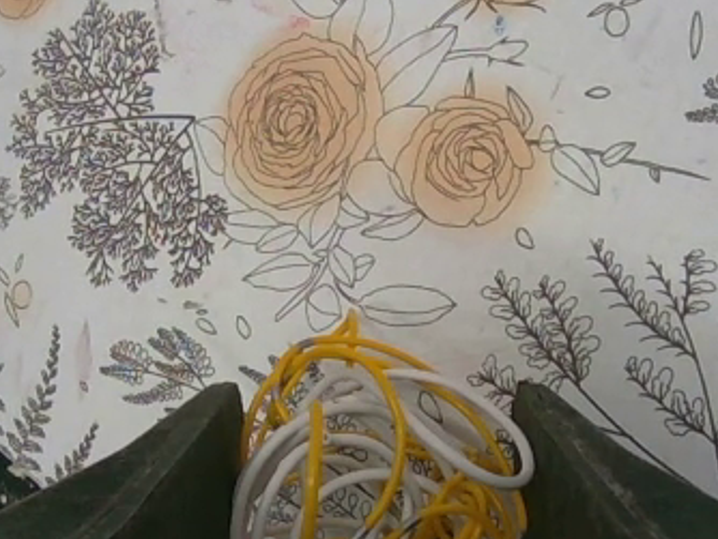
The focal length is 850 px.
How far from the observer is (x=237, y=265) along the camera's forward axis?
18.9cm

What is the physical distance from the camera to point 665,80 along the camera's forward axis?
0.149 meters

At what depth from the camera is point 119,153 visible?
0.693 ft

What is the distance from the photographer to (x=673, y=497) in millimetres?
92

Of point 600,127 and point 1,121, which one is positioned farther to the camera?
point 1,121

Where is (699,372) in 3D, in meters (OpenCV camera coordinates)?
(0.057, 0.017, 0.140)

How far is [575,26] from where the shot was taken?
159 millimetres

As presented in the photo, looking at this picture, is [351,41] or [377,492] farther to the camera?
[351,41]

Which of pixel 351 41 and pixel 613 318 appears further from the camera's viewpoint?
pixel 351 41

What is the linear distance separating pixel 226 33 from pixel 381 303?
77 mm

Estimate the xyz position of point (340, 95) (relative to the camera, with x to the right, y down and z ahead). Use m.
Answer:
(-0.004, -0.037, 0.182)

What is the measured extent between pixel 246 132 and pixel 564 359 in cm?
8.9

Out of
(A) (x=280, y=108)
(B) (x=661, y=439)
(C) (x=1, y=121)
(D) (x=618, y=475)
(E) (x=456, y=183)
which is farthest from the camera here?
(C) (x=1, y=121)

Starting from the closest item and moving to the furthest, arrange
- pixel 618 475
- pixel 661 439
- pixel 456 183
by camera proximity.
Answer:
pixel 618 475
pixel 661 439
pixel 456 183

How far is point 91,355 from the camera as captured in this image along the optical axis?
207 mm

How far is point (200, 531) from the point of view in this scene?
4.53 inches

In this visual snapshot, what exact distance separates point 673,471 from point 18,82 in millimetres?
192

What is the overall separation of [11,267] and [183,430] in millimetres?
128

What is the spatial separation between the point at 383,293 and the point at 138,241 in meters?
0.068

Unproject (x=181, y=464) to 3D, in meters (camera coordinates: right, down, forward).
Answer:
(-0.022, 0.024, 0.105)

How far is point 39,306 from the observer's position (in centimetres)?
21.8

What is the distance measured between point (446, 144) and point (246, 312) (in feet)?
0.188

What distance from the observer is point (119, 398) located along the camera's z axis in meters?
0.201
